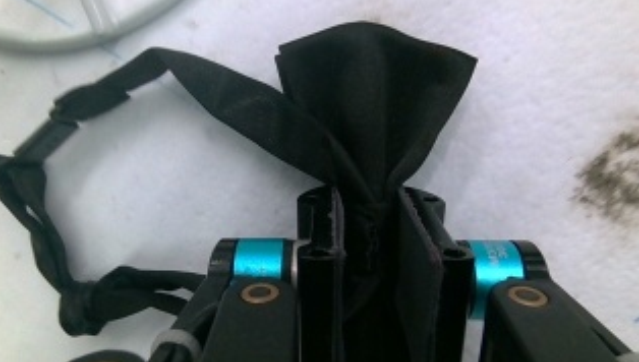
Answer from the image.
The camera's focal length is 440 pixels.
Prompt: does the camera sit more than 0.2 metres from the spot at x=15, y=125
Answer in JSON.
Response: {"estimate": false}

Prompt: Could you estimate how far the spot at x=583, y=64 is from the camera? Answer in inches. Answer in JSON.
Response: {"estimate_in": 4.4}

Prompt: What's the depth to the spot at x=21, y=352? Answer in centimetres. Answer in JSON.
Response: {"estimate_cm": 13.3}

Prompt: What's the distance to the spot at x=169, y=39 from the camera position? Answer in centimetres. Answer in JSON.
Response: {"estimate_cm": 13.5}

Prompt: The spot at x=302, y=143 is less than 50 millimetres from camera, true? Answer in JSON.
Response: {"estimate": false}

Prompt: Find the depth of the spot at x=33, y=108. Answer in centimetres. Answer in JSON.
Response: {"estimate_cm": 14.1}

